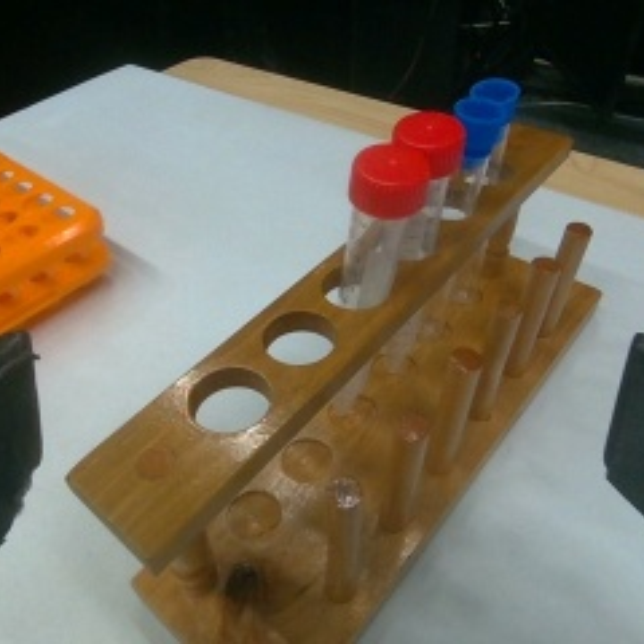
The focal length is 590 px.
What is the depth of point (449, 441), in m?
0.200
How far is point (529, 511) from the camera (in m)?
0.219
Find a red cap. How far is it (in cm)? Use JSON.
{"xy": [390, 167], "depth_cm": 15.3}
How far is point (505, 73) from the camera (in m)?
1.823
